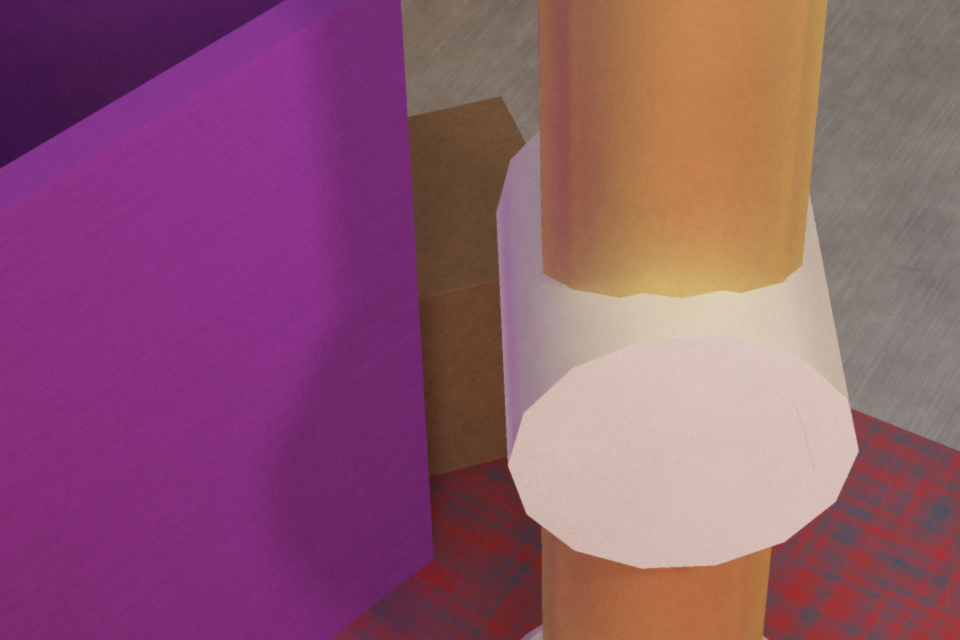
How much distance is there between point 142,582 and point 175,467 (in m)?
0.04

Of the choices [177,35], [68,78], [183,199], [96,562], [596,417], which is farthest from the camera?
[68,78]

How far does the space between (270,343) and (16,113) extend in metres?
0.18

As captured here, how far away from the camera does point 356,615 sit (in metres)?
0.69

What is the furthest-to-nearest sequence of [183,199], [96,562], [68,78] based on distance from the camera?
[68,78] → [96,562] → [183,199]

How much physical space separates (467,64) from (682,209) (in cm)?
162.9

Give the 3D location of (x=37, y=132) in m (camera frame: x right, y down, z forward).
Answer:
(-0.139, -0.059, 0.730)

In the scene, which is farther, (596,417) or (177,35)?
(177,35)

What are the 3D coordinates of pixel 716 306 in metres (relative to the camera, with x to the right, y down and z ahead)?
(0.047, -0.003, 0.467)

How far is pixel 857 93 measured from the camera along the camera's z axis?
6.645 feet

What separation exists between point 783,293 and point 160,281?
0.15 m

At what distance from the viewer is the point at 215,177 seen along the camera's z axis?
544 mm

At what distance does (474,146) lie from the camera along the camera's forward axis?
0.72m

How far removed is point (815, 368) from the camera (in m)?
0.47

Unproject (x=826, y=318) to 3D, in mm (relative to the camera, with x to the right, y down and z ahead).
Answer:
(73, 0, 488)

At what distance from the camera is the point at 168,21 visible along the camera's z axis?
2.062ft

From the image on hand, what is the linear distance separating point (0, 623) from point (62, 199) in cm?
12.0

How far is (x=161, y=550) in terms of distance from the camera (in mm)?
604

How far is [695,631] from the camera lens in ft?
1.79

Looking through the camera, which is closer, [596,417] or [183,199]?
[596,417]

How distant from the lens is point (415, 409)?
660 millimetres

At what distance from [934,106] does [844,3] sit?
0.528 feet

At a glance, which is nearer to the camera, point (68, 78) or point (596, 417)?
point (596, 417)
